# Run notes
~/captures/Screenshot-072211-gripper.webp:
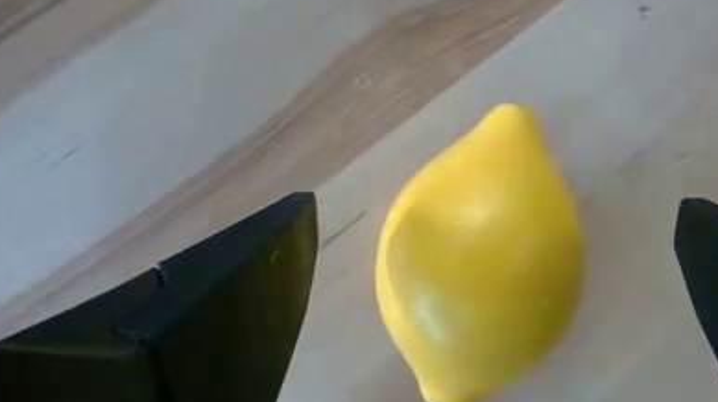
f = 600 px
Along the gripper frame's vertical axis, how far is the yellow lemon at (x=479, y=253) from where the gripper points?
down: 0.006 metres
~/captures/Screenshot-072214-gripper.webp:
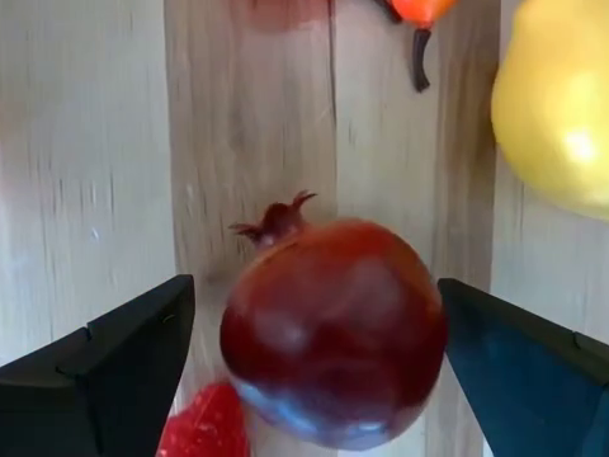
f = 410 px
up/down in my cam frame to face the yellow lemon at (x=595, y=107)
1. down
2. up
2
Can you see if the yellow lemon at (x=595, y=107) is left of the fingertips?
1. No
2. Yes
1
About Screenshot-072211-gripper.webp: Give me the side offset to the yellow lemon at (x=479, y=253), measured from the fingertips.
left: 0.004 metres
